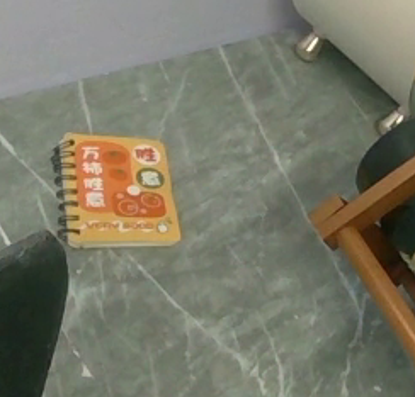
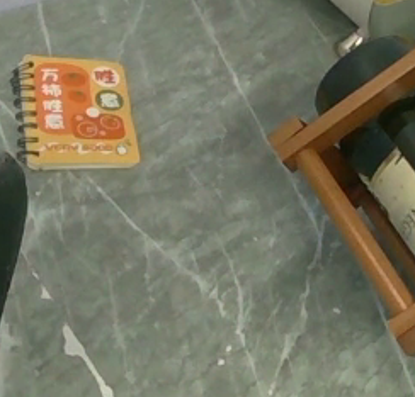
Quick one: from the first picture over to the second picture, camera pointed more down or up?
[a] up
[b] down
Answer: b
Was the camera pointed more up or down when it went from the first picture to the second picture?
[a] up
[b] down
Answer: b
